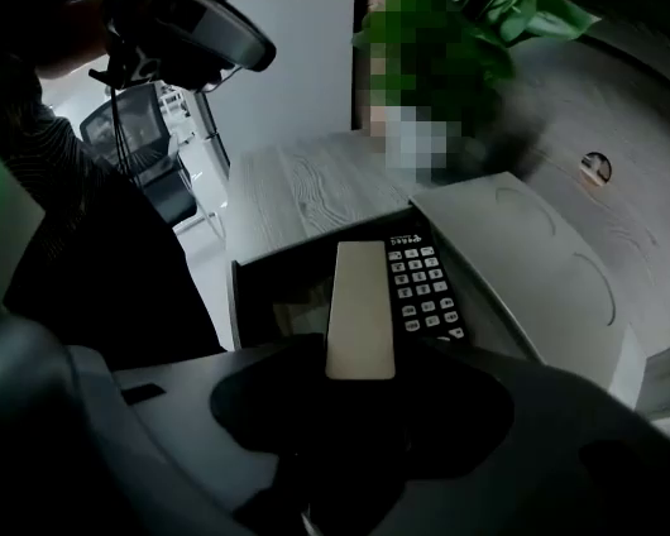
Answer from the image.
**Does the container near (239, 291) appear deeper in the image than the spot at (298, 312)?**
No.

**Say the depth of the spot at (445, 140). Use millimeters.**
Roughly 195 millimeters.

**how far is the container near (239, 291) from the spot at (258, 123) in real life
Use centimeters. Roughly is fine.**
Roughly 67 centimeters.

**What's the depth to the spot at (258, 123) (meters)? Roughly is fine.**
Roughly 0.53 meters.

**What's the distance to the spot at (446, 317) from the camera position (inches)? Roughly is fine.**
Roughly 5 inches.

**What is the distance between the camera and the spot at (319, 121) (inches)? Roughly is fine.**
Roughly 23 inches.

